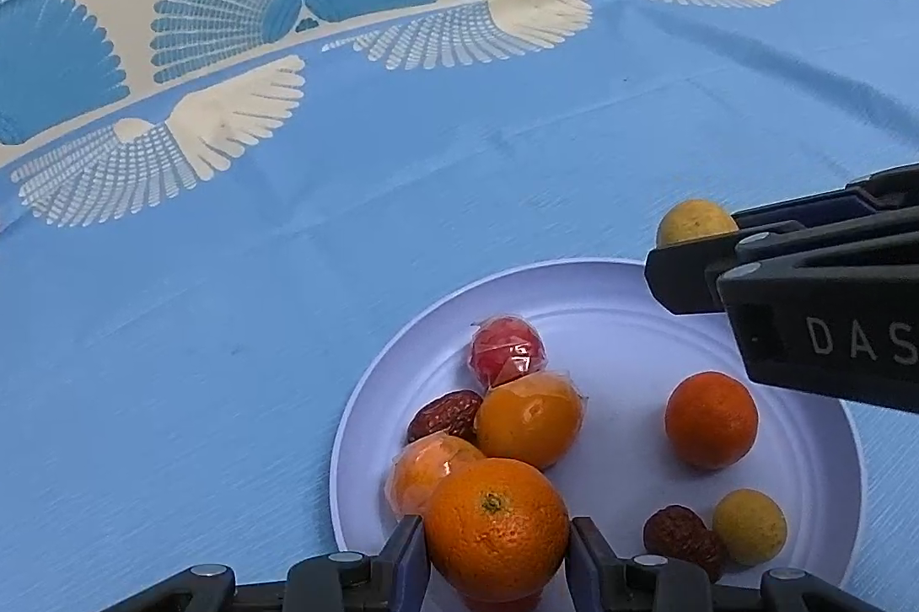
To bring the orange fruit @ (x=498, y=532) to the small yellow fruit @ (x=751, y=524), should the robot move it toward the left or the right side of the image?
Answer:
right
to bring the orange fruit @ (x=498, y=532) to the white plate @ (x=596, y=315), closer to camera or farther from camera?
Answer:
farther
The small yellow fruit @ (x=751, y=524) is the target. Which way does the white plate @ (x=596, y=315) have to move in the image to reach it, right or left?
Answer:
right
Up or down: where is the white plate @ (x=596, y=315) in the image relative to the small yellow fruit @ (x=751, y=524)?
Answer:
up
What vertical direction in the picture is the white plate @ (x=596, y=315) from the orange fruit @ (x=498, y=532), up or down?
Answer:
up
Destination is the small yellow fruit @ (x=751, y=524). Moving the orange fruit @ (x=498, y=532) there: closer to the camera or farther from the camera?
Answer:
farther
